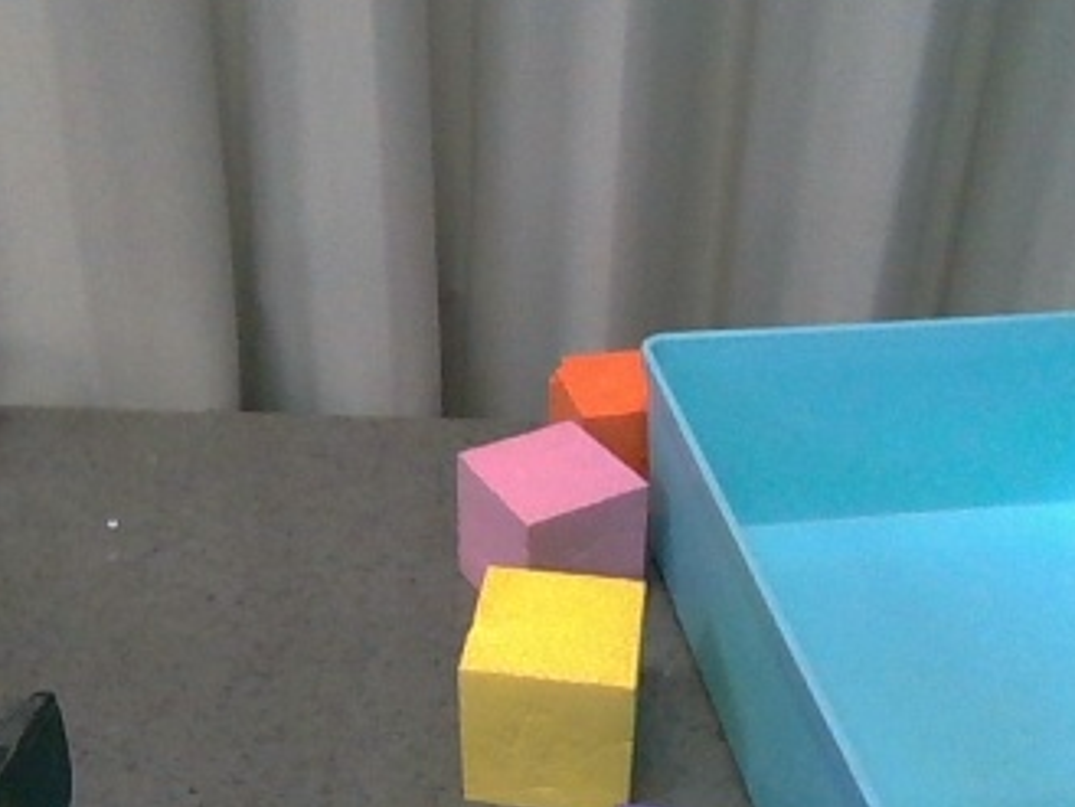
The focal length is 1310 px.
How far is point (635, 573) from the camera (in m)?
0.540
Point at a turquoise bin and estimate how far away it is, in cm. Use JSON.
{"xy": [959, 537], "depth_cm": 58.8}
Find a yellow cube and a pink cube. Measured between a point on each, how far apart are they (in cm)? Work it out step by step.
Yellow cube: pixel (550, 658), depth ≈ 42.5 cm
Pink cube: pixel (550, 501), depth ≈ 51.1 cm
Offset across the image ≈ 4.7 cm
Depth offset = 51.1 - 42.5 = 8.6 cm
Straight-line distance = sqrt(offset across the image^2 + depth offset^2) = sqrt(4.7^2 + 8.6^2) = 9.8 cm
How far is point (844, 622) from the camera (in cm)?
53.6
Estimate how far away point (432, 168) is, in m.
0.652
